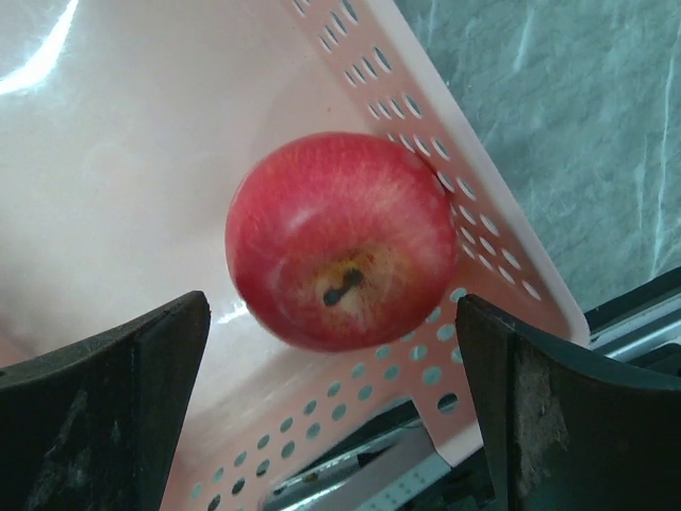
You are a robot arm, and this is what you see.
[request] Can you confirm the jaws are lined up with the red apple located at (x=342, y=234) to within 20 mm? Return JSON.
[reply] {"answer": false}
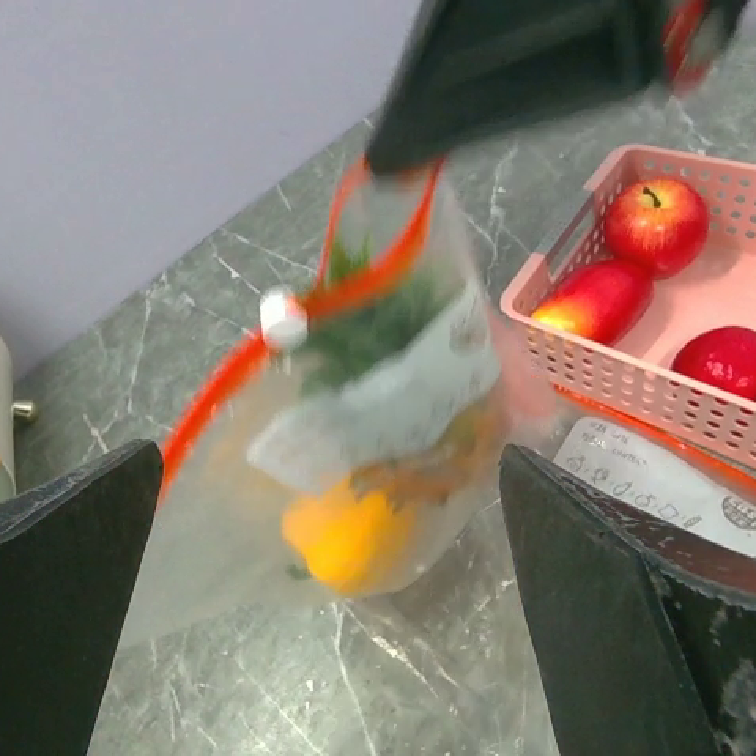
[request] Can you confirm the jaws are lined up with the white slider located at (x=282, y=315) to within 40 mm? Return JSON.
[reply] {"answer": true}
